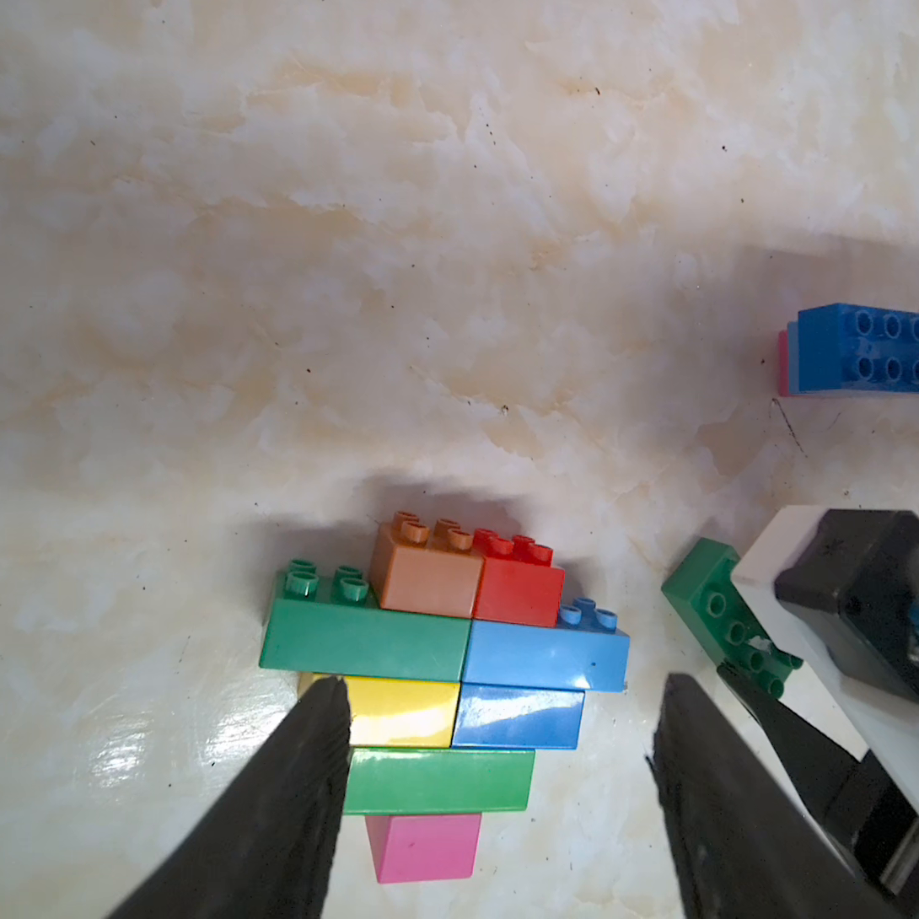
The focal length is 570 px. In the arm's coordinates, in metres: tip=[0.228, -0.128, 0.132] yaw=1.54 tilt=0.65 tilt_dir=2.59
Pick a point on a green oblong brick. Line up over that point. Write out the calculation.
Green oblong brick: pixel (403, 780)
Where the gripper would land: (396, 589)
Error right in the picture ≈ 0.003 m
Error up in the picture ≈ -0.054 m
Picture right, in the arm's axes = (cos(yaw), sin(yaw)) = (cos(1.54), sin(1.54)) = (0.031, 1.000)
Picture up, in the arm's axes = (-sin(yaw), cos(yaw)) = (-1.000, 0.031)
Move = error right × picture right + error up × picture up = 0.003 × (0.031, 1.000) + (-0.054) × (-1.000, 0.031) = (0.054, 0.001) m
New position = tip + move = (0.228, -0.128) + (0.054, 0.001) = (0.282, -0.127) m
Distance to move = √(0.054² + 0.001²) = 0.054 m
Lined up to begin with (within 0.02 m)? 0.054 ≥ 0.02, so no
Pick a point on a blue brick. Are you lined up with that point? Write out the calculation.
Blue brick: pixel (504, 717)
Where the gripper would land: (396, 589)
Error right in the picture ≈ 0.036 m
Error up in the picture ≈ -0.042 m
Picture right, in the arm's axes = (cos(yaw), sin(yaw)) = (cos(1.54), sin(1.54)) = (0.031, 1.000)
Picture up, in the arm's axes = (-sin(yaw), cos(yaw)) = (-1.000, 0.031)
Move = error right × picture right + error up × picture up = 0.036 × (0.031, 1.000) + (-0.042) × (-1.000, 0.031) = (0.043, 0.035) m
New position = tip + move = (0.228, -0.128) + (0.043, 0.035) = (0.271, -0.093) m
Distance to move = √(0.043² + 0.035²) = 0.055 m
Lined up (within 0.02 m)? 0.055 ≥ 0.02, so no
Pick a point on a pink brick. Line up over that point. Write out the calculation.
Pink brick: pixel (420, 846)
Where the gripper would land: (396, 589)
Error right in the picture ≈ 0.008 m
Error up in the picture ≈ -0.074 m
Picture right, in the arm's axes = (cos(yaw), sin(yaw)) = (cos(1.54), sin(1.54)) = (0.031, 1.000)
Picture up, in the arm's axes = (-sin(yaw), cos(yaw)) = (-1.000, 0.031)
Move = error right × picture right + error up × picture up = 0.008 × (0.031, 1.000) + (-0.074) × (-1.000, 0.031) = (0.074, 0.006) m
New position = tip + move = (0.228, -0.128) + (0.074, 0.006) = (0.302, -0.122) m
Distance to move = √(0.074² + 0.006²) = 0.074 m
Lined up to begin with (within 0.02 m)? 0.074 ≥ 0.02, so no
